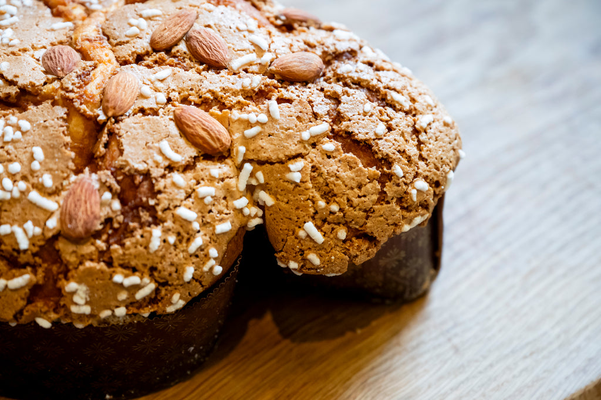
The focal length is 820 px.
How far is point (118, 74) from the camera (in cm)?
29.6
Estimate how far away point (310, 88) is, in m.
0.31
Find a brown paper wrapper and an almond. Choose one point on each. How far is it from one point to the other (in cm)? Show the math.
Brown paper wrapper: at (374, 274), depth: about 34.2 cm
Almond: at (80, 209), depth: about 27.6 cm
Gap in the image plane: about 10.8 cm
Depth gap = 34.2 - 27.6 = 6.6 cm
Distance = sqrt(gap in the image plane^2 + depth gap^2) = sqrt(10.8^2 + 6.6^2) = 12.7 cm
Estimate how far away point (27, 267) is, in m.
0.28
